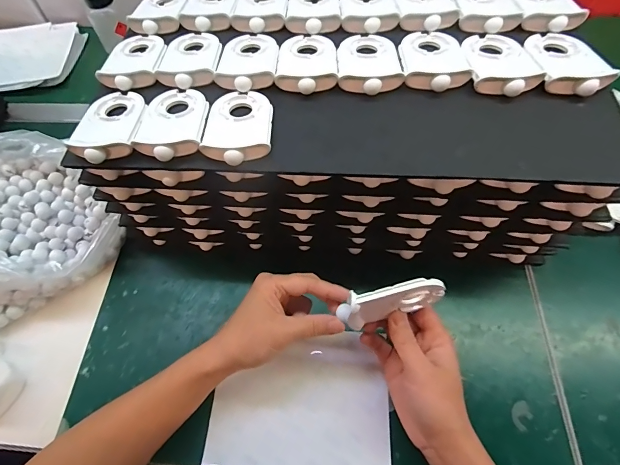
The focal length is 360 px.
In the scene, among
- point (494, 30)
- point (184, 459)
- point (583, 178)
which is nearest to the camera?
point (583, 178)

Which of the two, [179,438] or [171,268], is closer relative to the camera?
[179,438]

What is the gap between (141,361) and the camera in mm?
385

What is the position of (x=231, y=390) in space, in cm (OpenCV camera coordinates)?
(-8.2, 16.3, 37.0)

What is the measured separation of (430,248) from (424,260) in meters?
0.016

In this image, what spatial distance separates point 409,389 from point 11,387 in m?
0.389

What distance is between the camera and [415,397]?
312 mm

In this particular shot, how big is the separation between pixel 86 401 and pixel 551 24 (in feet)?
1.973

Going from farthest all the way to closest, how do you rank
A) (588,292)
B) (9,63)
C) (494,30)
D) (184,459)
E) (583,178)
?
(9,63) → (588,292) → (494,30) → (184,459) → (583,178)

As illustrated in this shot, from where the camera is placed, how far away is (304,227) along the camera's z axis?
1.288 feet

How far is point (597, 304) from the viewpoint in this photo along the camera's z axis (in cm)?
43.4

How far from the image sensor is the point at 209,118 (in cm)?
31.9

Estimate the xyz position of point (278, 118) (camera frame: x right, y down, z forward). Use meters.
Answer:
(-0.030, -0.103, 0.325)

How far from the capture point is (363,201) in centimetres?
34.0

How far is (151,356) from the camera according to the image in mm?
388

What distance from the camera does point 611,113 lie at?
1.083 feet

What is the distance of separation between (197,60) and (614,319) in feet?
1.736

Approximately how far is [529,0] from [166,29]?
1.271ft

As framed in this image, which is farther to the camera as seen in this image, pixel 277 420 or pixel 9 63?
pixel 9 63

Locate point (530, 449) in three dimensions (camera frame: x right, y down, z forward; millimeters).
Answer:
(200, 199, 347)

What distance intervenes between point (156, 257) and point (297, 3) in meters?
0.346

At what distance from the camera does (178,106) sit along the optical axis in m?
0.335

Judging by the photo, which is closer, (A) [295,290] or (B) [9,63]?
(A) [295,290]
